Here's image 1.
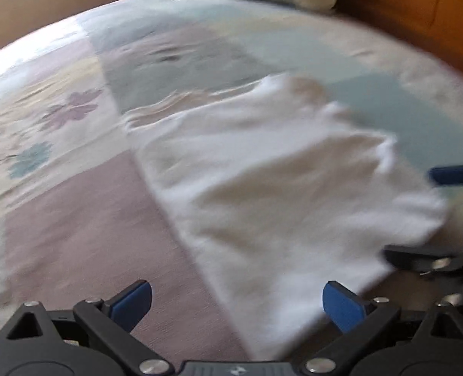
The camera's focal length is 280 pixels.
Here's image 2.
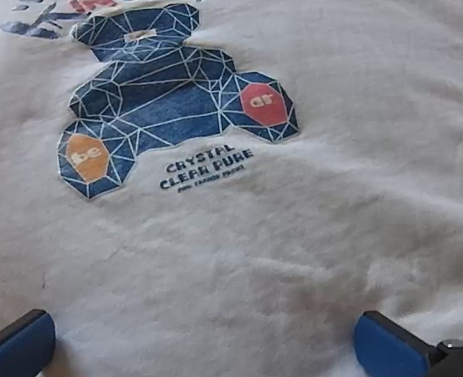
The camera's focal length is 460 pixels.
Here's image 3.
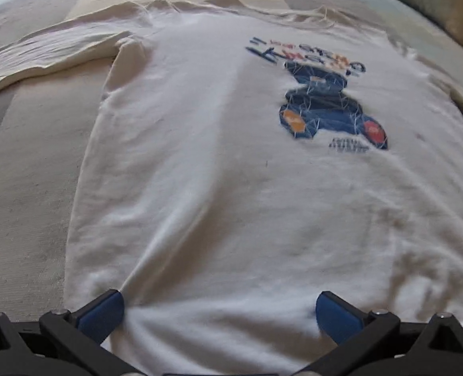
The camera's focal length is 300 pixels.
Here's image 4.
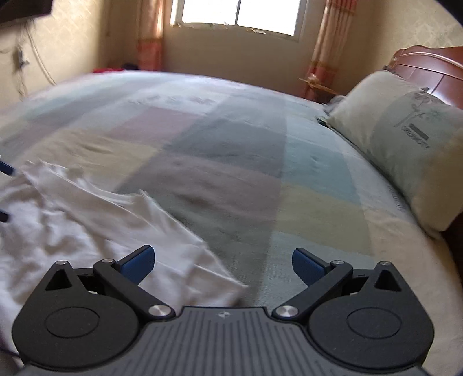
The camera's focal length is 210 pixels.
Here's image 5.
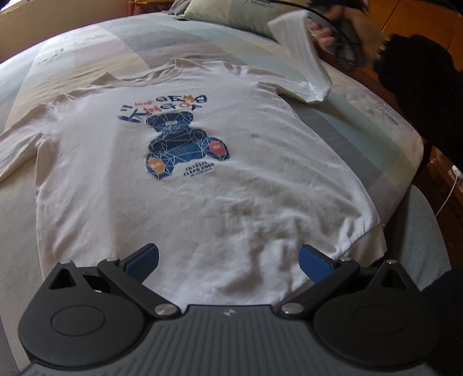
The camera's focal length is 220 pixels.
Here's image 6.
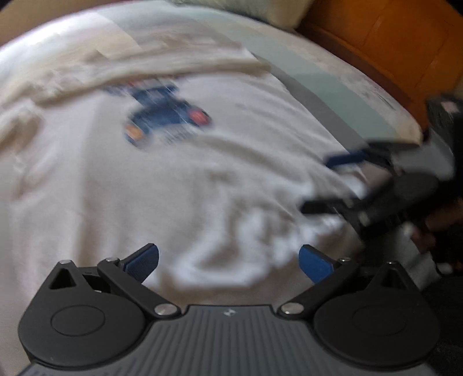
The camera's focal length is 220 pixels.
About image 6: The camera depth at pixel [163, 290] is 14 centimeters.
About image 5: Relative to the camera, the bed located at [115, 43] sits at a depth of 49 centimeters.
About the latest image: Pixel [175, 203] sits 18 centimeters from the camera.
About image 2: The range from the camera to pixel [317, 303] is 15 centimeters.
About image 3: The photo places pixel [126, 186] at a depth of 18 centimeters.
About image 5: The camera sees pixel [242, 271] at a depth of 19 centimeters.
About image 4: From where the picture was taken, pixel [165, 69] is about 209 centimeters away.
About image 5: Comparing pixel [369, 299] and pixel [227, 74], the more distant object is pixel [227, 74].
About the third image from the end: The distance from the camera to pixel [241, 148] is 46 centimeters.
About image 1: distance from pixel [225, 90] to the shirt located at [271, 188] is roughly 16 centimeters
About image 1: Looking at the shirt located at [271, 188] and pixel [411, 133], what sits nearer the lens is the shirt located at [271, 188].
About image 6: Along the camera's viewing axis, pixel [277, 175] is 23 centimeters out.
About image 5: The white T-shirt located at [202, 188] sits 23 centimeters from the camera.
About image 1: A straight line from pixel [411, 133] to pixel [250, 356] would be 32 centimeters long.
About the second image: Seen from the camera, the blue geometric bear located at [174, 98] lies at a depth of 20 centimeters.
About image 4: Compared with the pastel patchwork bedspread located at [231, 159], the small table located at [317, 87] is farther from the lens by 102 centimeters.
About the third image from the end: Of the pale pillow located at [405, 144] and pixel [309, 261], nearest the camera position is pixel [309, 261].
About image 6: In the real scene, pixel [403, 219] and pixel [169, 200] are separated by 20 centimeters, point to point.
